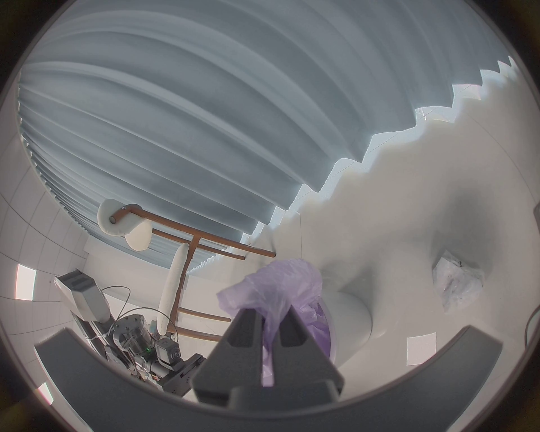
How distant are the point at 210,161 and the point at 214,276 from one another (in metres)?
1.17

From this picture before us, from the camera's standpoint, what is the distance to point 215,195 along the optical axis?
0.69 meters

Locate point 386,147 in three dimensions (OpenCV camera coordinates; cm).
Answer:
(41.0, -23.8, 39.5)

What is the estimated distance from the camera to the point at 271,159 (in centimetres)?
48.8

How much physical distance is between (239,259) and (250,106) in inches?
36.11

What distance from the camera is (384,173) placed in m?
0.39

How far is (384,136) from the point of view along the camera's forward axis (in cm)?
41.1

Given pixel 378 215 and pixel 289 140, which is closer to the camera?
pixel 378 215

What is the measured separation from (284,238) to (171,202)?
0.69 meters

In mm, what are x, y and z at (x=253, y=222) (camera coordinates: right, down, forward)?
(-103, 43, 942)

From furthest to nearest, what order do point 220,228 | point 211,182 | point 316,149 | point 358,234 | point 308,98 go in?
1. point 220,228
2. point 211,182
3. point 316,149
4. point 358,234
5. point 308,98

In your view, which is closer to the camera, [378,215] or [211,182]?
[378,215]

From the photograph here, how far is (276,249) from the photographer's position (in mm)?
748

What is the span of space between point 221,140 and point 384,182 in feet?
1.93

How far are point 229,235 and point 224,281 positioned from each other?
391 mm

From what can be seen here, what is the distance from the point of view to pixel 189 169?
1.985 feet

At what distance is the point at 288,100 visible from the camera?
380mm

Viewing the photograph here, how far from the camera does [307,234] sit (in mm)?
604

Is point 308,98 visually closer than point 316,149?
Yes

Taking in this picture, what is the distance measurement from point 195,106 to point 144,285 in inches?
157.23

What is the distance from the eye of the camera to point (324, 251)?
49.8cm

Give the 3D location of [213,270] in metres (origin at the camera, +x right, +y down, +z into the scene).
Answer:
(-0.572, 0.565, 1.396)

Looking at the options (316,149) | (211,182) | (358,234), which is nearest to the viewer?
(358,234)
